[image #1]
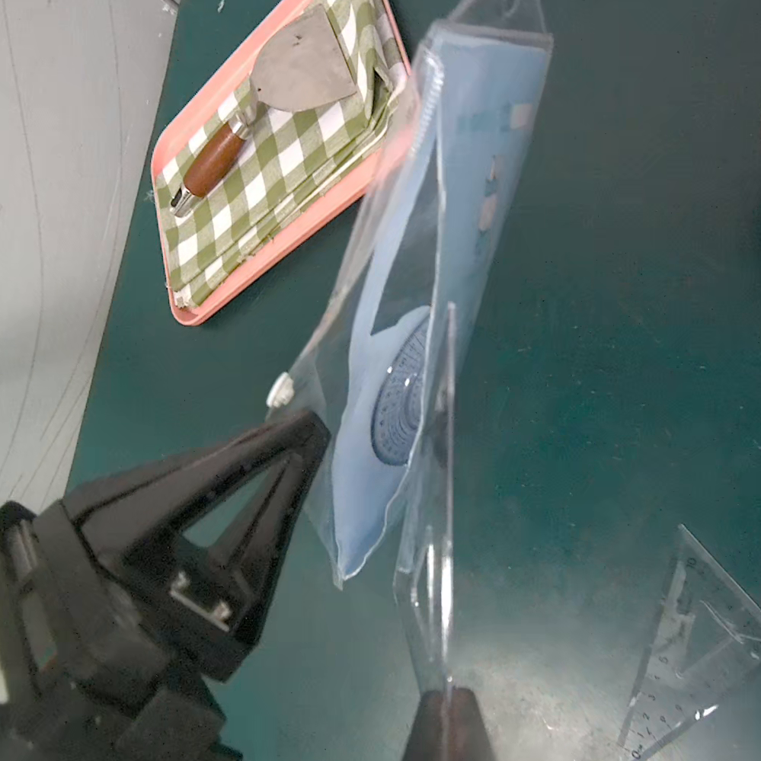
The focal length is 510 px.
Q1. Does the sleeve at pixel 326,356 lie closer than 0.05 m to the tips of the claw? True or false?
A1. false

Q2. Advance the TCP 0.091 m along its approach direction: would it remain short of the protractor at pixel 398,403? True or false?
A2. true

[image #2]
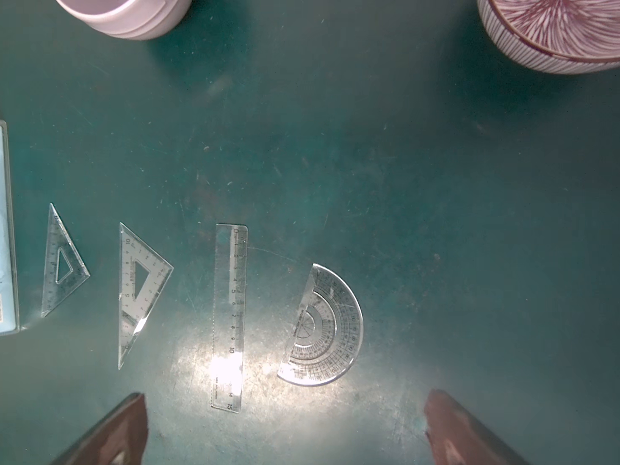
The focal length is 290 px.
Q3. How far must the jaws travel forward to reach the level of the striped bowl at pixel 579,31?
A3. 0.111 m

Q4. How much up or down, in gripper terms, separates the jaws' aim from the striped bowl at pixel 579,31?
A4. 0.115 m up

